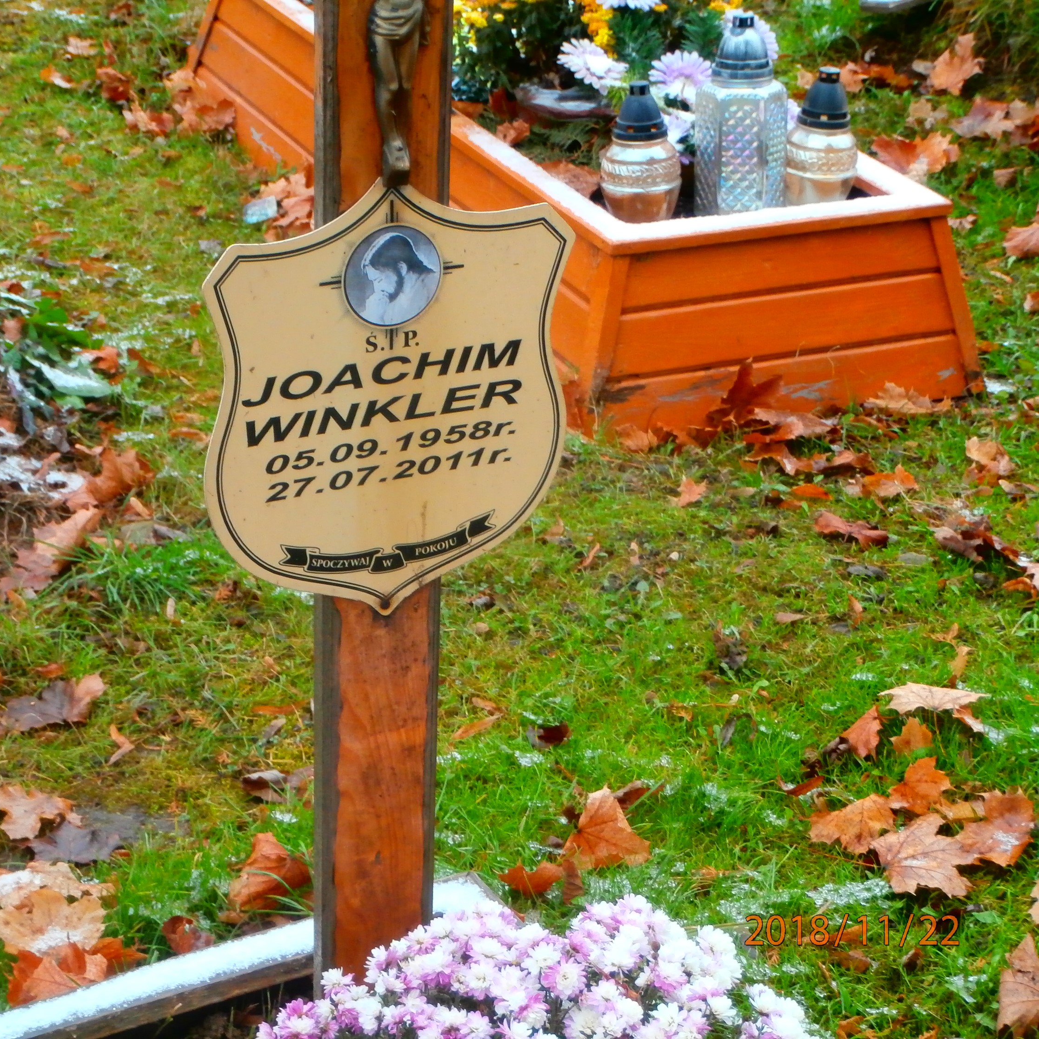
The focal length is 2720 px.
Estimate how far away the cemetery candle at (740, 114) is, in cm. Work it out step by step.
Endpoints: (743, 13), (739, 212)
Real size ≈ 27.3 cm
Size in pixels = √((743 − 739)² + (212 − 13)²) = 199 px
Depth = focal length × real size / size in pixels = 2720 × 27.3 / 199 = 373.1 cm
